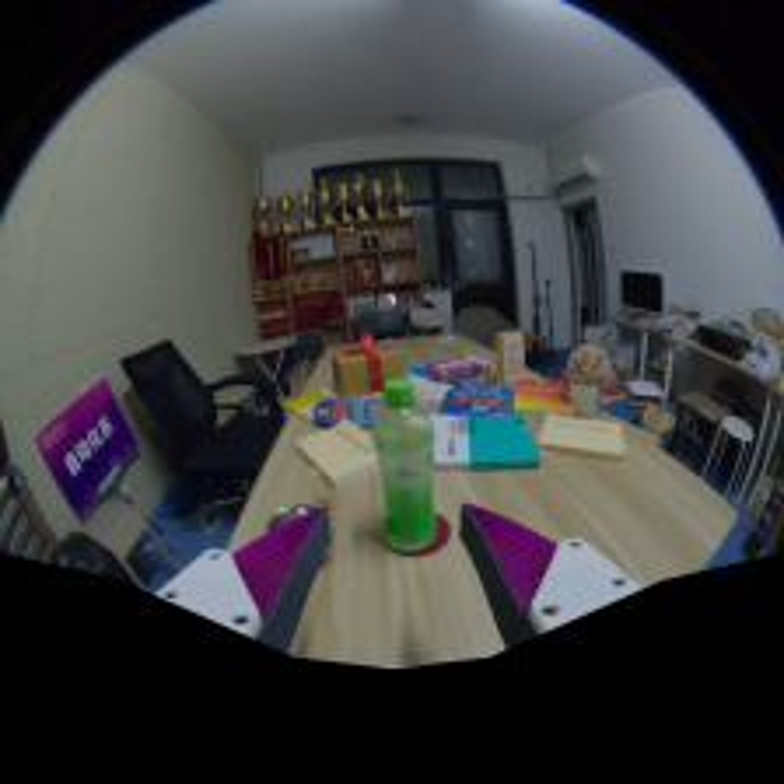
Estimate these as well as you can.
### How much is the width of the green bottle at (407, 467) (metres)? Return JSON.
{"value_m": 0.052}

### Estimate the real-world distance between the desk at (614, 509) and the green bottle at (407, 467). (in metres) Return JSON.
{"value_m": 0.322}

